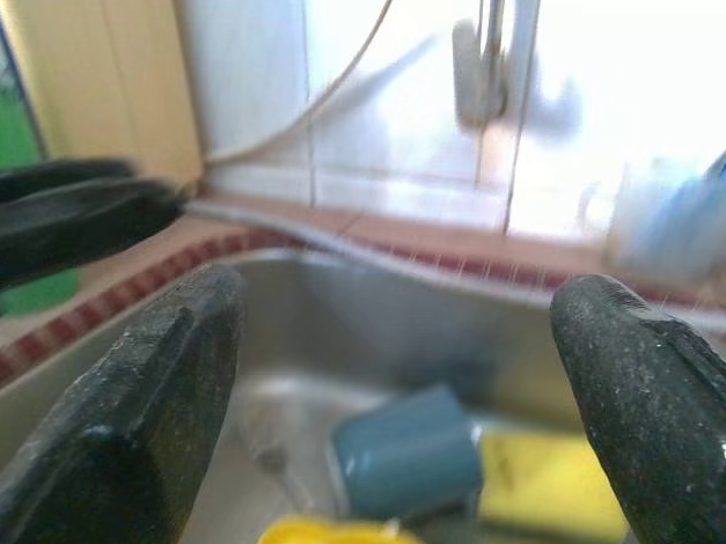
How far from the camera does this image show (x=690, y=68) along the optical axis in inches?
12.19

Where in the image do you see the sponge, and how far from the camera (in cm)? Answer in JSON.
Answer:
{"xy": [547, 482], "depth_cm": 32.9}

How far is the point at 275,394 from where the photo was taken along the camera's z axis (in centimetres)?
42.6

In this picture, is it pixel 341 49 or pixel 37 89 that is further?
pixel 341 49

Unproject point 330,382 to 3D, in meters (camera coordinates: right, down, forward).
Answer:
(-0.030, 0.100, 0.426)

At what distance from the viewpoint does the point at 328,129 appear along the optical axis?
16.82 inches

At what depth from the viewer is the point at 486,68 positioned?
11.74 inches

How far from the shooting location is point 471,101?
11.92 inches

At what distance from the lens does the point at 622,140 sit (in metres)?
0.342

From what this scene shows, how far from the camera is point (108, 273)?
1.117 ft

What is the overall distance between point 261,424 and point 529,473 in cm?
22.1

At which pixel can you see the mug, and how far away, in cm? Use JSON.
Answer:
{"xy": [405, 453], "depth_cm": 30.9}

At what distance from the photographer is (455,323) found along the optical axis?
35.7 cm

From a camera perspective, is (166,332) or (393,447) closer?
(166,332)

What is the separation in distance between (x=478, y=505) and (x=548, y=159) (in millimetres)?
262

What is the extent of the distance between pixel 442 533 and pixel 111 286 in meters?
0.285

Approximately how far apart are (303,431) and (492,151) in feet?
0.932

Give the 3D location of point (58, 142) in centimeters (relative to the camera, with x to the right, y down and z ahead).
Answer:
(-20.9, -8.9, 31.7)

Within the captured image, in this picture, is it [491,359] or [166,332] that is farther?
[491,359]
